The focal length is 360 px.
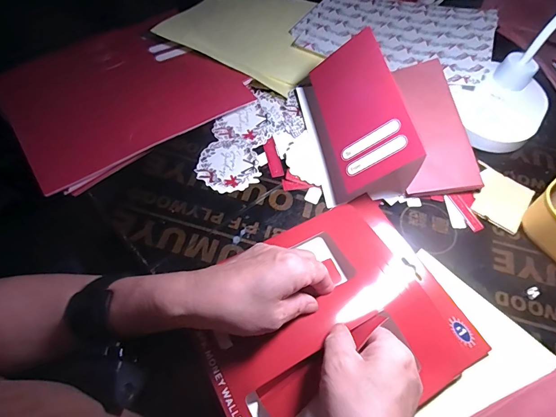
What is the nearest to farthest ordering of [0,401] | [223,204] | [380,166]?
[0,401], [380,166], [223,204]

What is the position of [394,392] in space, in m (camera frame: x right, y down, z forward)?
(0.075, 0.118, 0.232)

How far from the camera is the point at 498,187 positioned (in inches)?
17.35

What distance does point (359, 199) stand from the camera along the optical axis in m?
0.410

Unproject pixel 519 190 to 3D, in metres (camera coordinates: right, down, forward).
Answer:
(0.293, -0.022, 0.442)

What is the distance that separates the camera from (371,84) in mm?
385

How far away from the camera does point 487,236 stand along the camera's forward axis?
1.330ft

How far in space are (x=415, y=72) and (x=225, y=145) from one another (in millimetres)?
270

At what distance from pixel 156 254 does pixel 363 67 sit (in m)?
0.301

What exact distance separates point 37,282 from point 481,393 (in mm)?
401

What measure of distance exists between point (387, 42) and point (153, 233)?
446 mm

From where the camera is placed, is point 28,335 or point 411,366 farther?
point 28,335

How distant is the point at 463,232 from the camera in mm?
406

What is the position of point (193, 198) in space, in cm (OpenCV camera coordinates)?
(-9.6, -1.1, 40.2)

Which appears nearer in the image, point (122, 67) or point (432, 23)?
point (122, 67)

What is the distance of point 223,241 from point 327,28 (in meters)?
0.396

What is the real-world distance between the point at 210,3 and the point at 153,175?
34.2 centimetres

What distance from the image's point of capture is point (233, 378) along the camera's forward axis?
29.7 centimetres

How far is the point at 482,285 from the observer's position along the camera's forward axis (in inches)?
14.72

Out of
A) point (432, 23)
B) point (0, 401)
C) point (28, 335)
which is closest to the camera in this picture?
point (0, 401)

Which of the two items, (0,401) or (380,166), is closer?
(0,401)

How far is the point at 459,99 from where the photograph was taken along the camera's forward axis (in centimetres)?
47.8

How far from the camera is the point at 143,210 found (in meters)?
0.386
